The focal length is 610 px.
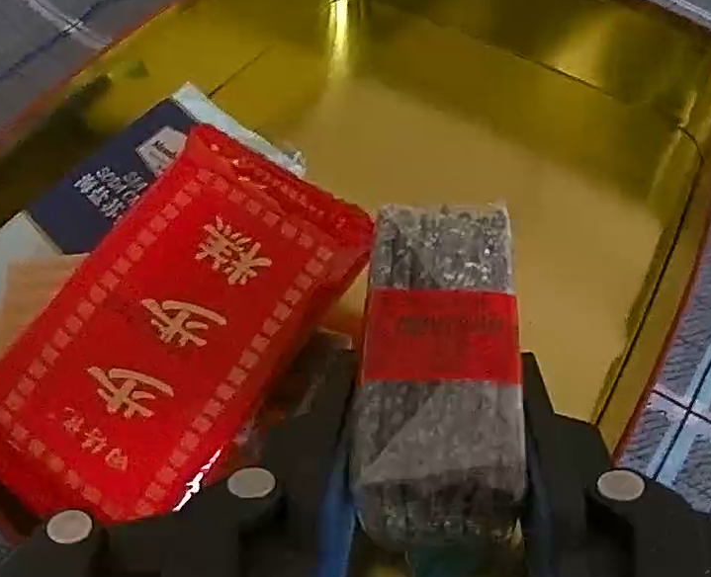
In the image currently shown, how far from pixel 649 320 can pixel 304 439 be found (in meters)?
0.12

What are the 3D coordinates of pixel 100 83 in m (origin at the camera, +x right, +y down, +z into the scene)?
(-0.083, -0.062, 0.174)

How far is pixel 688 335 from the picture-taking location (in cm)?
16.8

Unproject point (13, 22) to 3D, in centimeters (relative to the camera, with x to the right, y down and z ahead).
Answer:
(-19.4, -13.7, 27.3)

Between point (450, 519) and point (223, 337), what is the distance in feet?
0.21

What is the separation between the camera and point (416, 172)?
8.09 inches

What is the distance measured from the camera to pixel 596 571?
0.217ft

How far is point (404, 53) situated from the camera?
237mm

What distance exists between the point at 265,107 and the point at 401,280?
0.14 meters

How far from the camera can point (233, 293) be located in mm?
136

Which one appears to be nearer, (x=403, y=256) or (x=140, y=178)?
(x=403, y=256)

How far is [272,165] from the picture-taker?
157 mm

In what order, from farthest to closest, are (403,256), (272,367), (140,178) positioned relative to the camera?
(140,178) → (272,367) → (403,256)

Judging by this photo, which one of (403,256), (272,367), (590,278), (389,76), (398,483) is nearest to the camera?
(398,483)

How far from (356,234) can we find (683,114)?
14.3cm

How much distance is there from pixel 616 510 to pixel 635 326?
0.369 ft

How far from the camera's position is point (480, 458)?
8.8cm

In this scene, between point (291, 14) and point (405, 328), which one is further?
point (291, 14)

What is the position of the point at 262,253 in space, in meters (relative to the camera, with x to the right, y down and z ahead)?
(-0.022, -0.008, 0.140)

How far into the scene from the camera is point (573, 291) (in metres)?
0.18

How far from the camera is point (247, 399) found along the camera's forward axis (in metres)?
0.13

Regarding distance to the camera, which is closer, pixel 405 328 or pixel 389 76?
pixel 405 328

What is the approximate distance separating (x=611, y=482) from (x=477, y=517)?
0.02 m
